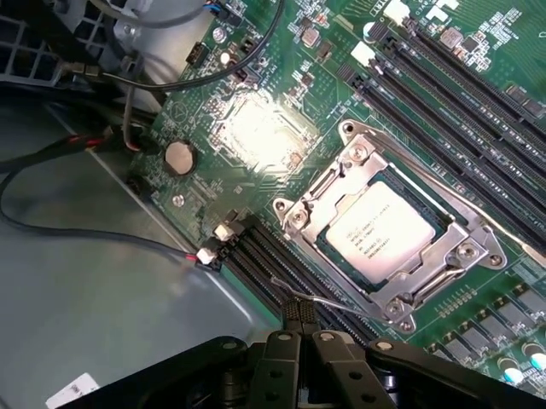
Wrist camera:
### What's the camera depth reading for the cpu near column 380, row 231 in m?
0.165

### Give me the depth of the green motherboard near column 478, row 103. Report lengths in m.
0.145

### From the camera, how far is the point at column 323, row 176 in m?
0.172

